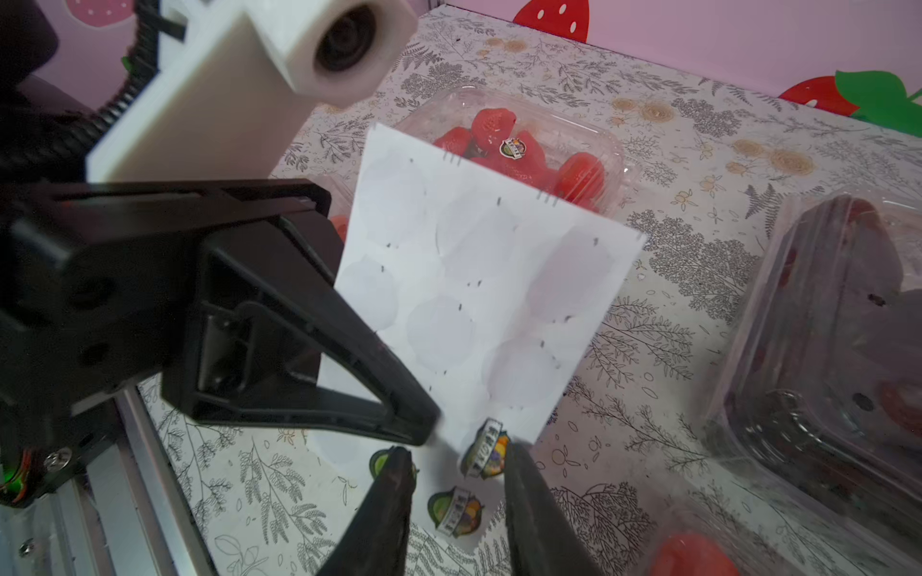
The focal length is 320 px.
| gap fingertips the label at x=449, y=522 (cm) | 2.9 |
